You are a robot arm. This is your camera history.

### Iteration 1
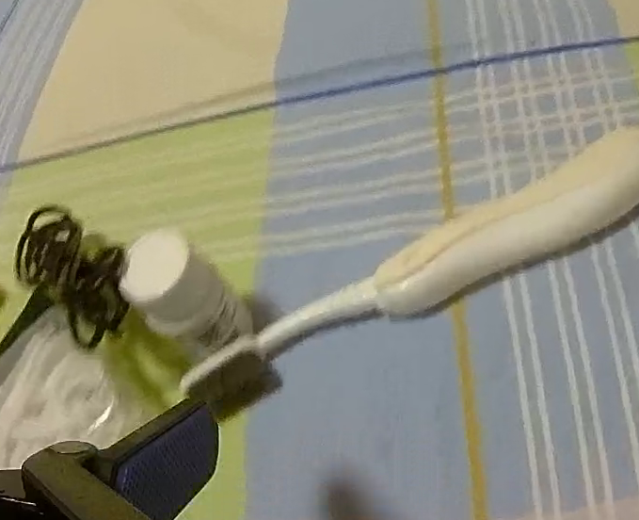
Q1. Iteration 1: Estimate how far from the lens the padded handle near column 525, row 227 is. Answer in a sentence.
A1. The padded handle near column 525, row 227 lies at roughly 21.1cm from the camera.

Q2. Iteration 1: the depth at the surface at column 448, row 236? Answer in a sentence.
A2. The surface at column 448, row 236 is at a depth of 21.7cm.


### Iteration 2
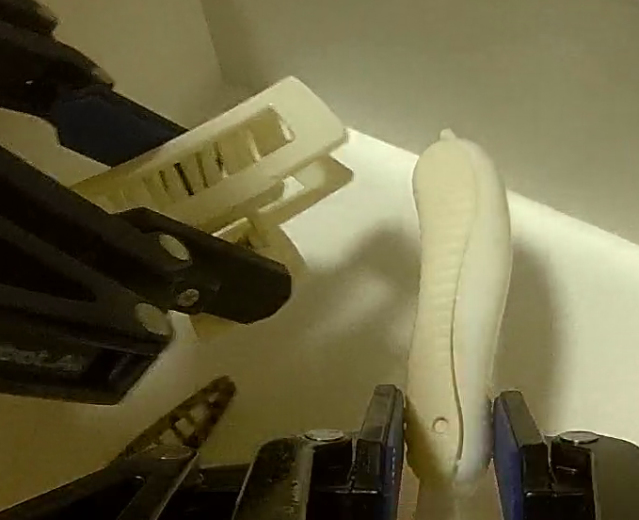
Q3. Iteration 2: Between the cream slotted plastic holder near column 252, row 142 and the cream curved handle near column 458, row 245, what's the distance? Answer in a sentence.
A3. The estimated distance from the cream curved handle near column 458, row 245 to the cream slotted plastic holder near column 252, row 142 is 6.6cm.


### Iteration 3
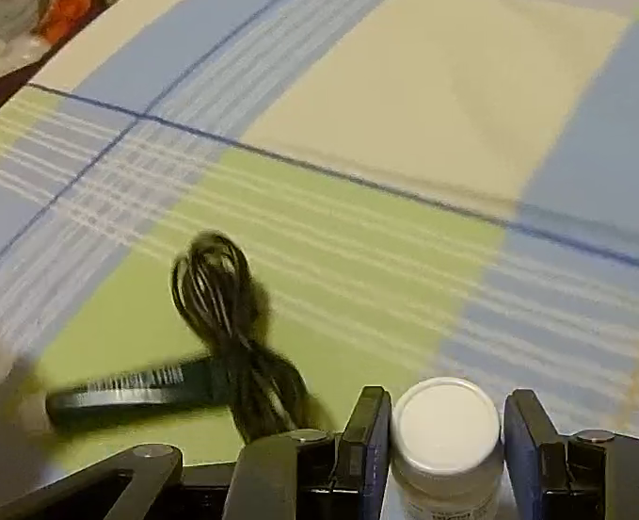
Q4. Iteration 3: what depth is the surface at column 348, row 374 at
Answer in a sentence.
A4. The z-distance from the camera to the surface at column 348, row 374 is 24.6cm.


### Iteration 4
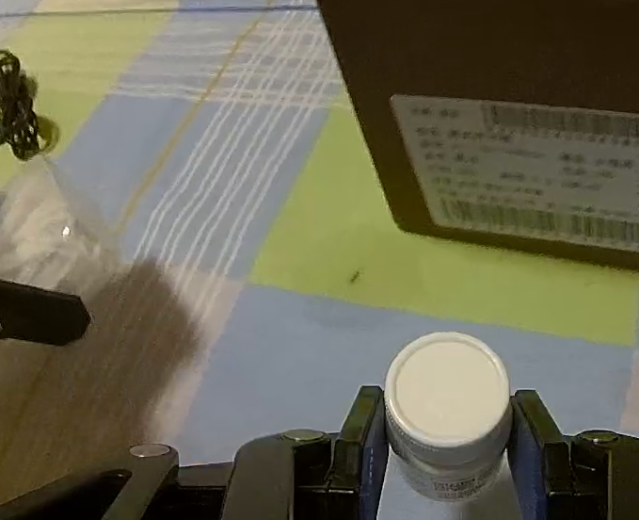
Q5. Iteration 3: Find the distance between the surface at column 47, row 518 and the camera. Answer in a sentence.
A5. The image puts the surface at column 47, row 518 at a depth of 7.8cm.

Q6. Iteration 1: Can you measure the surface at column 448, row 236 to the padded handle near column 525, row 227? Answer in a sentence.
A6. The distance from the surface at column 448, row 236 to the padded handle near column 525, row 227 is 2.4cm.


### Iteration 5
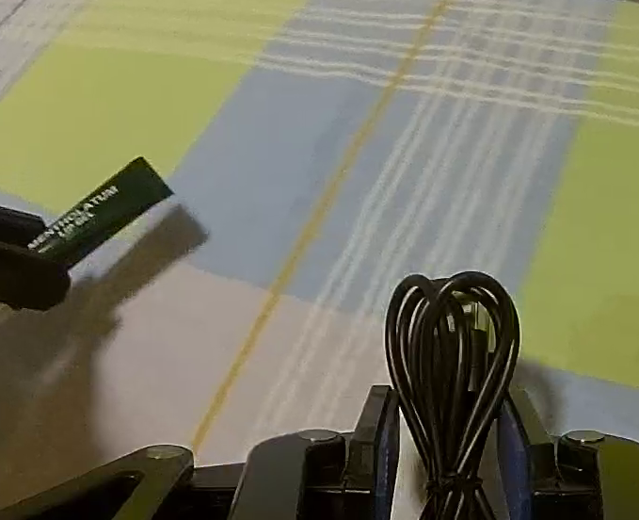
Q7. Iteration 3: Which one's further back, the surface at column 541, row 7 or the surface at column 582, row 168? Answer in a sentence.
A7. Between the surface at column 541, row 7 and the surface at column 582, row 168, the more distant from the lens is the surface at column 541, row 7.


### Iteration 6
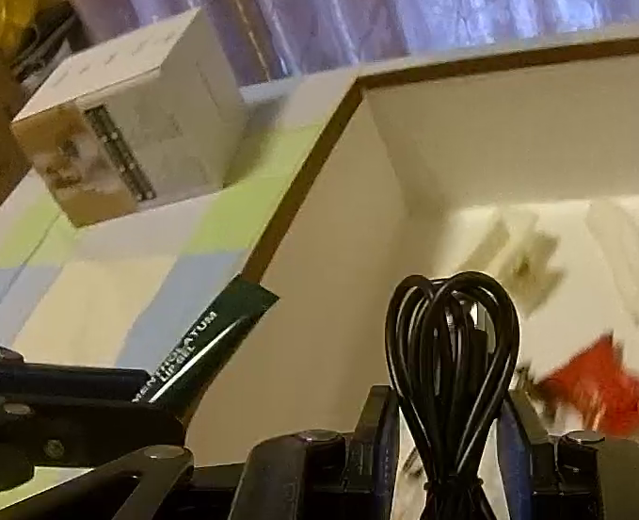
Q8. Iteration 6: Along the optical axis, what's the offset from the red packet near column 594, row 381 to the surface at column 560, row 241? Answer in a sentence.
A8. The distance from the camera to the surface at column 560, row 241 exceeds that to the red packet near column 594, row 381 by 11.5cm.

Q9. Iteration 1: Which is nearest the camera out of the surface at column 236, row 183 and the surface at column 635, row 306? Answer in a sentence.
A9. From the camera's viewpoint, the closer of the surface at column 236, row 183 and the surface at column 635, row 306 is the surface at column 635, row 306.

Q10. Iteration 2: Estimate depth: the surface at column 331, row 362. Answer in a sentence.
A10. The distance between the lens and the surface at column 331, row 362 is 23.7cm.

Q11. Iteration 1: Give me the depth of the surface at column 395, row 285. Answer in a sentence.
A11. Along the camera's viewing axis, the surface at column 395, row 285 is 21.7cm out.

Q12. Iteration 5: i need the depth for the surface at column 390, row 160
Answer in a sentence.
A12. The camera sees the surface at column 390, row 160 at a depth of 25.0cm.

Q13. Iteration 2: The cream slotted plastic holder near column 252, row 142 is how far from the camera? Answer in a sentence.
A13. Relative to the camera, the cream slotted plastic holder near column 252, row 142 sits at a depth of 19.5cm.

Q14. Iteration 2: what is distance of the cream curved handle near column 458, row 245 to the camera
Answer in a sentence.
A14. The cream curved handle near column 458, row 245 lies at roughly 16.5cm from the camera.

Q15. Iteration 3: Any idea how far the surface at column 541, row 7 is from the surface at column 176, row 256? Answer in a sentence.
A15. The 3D distance between the surface at column 541, row 7 and the surface at column 176, row 256 comes to 24.8cm.

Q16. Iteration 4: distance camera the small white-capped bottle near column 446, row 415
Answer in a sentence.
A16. Relative to the camera, the small white-capped bottle near column 446, row 415 sits at a depth of 12.0cm.

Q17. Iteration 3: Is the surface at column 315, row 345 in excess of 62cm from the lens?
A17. no

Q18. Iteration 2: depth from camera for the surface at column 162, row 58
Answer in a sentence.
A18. Seen from the camera, the surface at column 162, row 58 lies at a depth of 26.9cm.

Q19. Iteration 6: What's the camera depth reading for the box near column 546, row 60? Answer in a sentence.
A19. The range from the camera to the box near column 546, row 60 is 39.5cm.

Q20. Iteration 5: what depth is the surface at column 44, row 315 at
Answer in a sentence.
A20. The image puts the surface at column 44, row 315 at a depth of 25.8cm.

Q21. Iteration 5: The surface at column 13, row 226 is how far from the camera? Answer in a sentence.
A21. The z-distance from the camera to the surface at column 13, row 226 is 22.9cm.

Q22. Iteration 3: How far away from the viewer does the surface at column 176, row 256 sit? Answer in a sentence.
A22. The surface at column 176, row 256 sits 30.6cm from the camera.

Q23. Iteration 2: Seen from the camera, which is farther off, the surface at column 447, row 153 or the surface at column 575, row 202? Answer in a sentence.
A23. Out of the surface at column 447, row 153 and the surface at column 575, row 202, the one further from the camera is the surface at column 575, row 202.

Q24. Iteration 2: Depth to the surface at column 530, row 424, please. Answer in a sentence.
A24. In camera coordinates, the surface at column 530, row 424 has a depth of 11.7cm.

